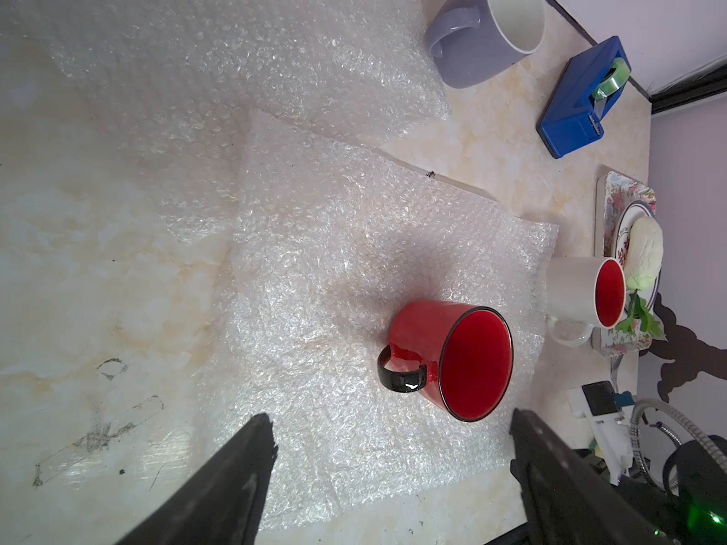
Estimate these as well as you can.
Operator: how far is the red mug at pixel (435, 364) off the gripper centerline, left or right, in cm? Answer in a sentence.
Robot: Measured sideways from the fingers, the position of the red mug at pixel (435, 364) is 3.7 centimeters to the right.
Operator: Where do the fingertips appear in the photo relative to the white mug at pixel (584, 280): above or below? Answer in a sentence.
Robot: The fingertips appear below the white mug at pixel (584, 280) in the photo.
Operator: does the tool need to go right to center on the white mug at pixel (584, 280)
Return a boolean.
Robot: true
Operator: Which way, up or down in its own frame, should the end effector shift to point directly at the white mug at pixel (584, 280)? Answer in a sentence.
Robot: In the tool frame, pointing straight at the white mug at pixel (584, 280) requires the gripper to move down.
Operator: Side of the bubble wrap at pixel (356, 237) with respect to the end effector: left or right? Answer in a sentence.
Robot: Measured against the claw, the bubble wrap at pixel (356, 237) lies left.
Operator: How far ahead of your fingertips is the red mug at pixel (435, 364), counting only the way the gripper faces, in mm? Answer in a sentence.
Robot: The forward distance from the fingertips along the gripper's pointing direction to the red mug at pixel (435, 364) is 115 millimeters.
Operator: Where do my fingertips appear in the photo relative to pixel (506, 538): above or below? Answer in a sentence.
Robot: In the photo, the fingertips are above pixel (506, 538).
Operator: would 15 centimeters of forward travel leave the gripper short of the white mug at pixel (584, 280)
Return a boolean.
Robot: true
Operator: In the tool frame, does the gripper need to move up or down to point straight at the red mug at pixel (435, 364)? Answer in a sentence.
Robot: In the end effector's frame, the vertical direction toward the red mug at pixel (435, 364) is down.
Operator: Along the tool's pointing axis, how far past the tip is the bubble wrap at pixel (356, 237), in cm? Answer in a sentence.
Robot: Along the tool axis, the bubble wrap at pixel (356, 237) sits beyond the tool tip by 20.1 centimeters.
